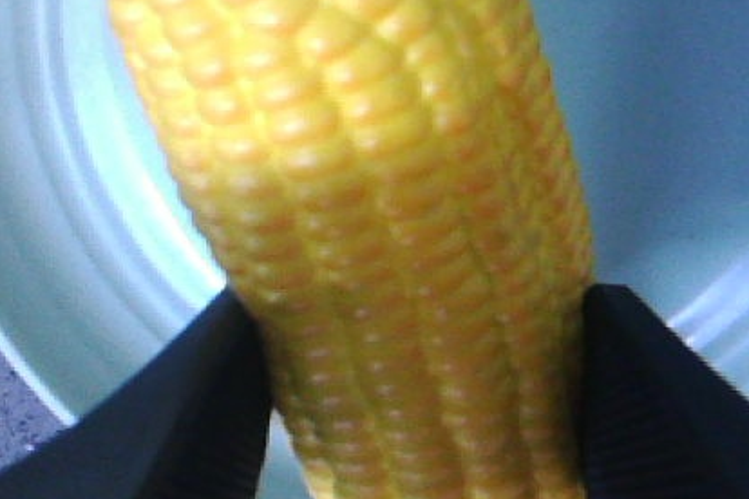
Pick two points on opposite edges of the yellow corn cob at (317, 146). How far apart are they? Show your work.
Real size ≈ 4.2 cm
Edge pixels: (185, 198), (542, 59)
Apparent size = √((542 − 185)² + (198 − 59)²) = 383 px
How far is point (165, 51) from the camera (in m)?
0.088
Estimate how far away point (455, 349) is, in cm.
9.9
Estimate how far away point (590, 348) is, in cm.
11.0
